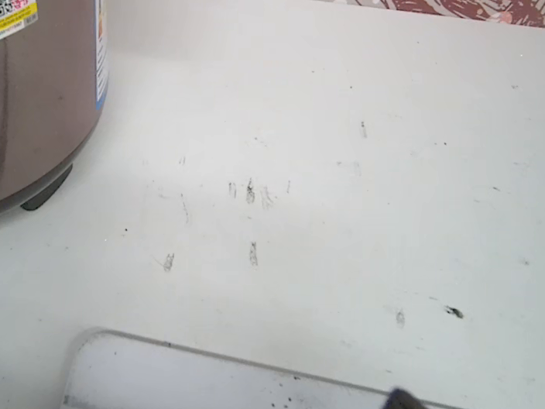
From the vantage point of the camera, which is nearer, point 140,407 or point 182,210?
point 140,407

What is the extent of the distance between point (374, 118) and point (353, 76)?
40mm

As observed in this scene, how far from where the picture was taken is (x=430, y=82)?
0.36 m

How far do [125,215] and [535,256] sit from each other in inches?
7.23

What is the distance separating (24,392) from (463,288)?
185mm

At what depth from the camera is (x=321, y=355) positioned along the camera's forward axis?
226 millimetres

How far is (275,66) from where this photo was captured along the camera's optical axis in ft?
1.15

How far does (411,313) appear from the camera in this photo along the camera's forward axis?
24.8 centimetres

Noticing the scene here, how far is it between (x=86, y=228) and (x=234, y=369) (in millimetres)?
88

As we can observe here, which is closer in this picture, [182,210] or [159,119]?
[182,210]

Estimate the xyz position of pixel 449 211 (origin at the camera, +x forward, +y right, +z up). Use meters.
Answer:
(0.292, 0.079, -0.001)

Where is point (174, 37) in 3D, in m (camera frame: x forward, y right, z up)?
(0.357, -0.068, 0.110)

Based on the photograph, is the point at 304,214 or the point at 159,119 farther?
the point at 159,119

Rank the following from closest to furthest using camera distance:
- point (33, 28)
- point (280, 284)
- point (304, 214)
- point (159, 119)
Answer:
point (33, 28)
point (280, 284)
point (304, 214)
point (159, 119)

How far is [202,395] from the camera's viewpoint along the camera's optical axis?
0.651ft

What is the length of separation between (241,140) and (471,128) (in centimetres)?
13.1

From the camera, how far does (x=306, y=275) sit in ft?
0.81

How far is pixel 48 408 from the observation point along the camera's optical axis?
0.18m

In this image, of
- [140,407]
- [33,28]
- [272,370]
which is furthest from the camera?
[272,370]

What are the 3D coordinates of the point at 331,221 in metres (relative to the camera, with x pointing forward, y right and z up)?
(0.272, 0.025, -0.006)

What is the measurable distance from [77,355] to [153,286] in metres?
0.04

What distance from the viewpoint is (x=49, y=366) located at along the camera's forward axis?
191mm

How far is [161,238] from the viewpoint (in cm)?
24.4
